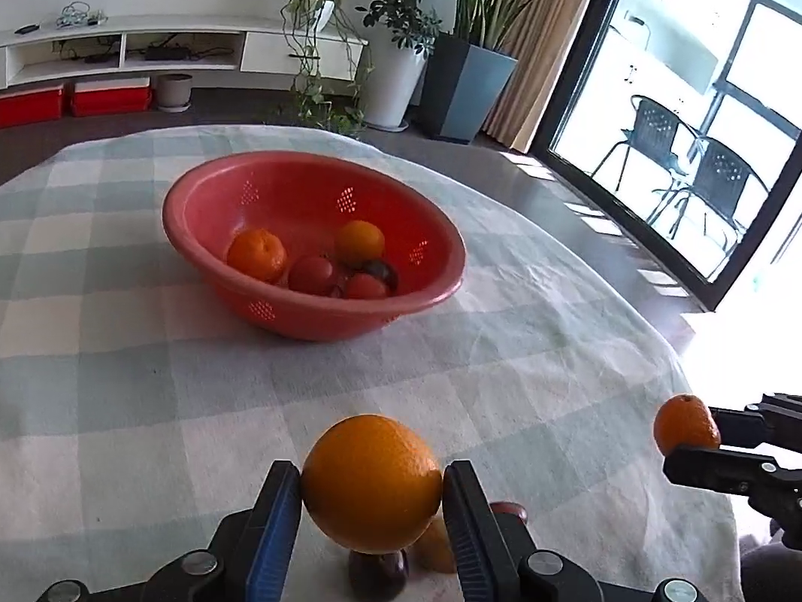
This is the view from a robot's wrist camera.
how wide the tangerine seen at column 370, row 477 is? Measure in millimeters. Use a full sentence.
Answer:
Edge to edge, the tangerine seen at column 370, row 477 spans 36 mm.
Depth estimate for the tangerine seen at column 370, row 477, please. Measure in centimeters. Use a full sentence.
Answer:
Seen from the camera, the tangerine seen at column 370, row 477 lies at a depth of 11 cm.
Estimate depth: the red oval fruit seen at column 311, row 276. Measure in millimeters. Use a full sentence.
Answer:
The camera sees the red oval fruit seen at column 311, row 276 at a depth of 296 mm.
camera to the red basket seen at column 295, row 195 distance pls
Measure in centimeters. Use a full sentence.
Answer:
Measured from the camera, the red basket seen at column 295, row 195 is 35 cm away.
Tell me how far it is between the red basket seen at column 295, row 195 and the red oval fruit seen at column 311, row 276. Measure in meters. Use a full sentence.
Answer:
The segment joining the red basket seen at column 295, row 195 and the red oval fruit seen at column 311, row 276 has a length of 0.10 m.
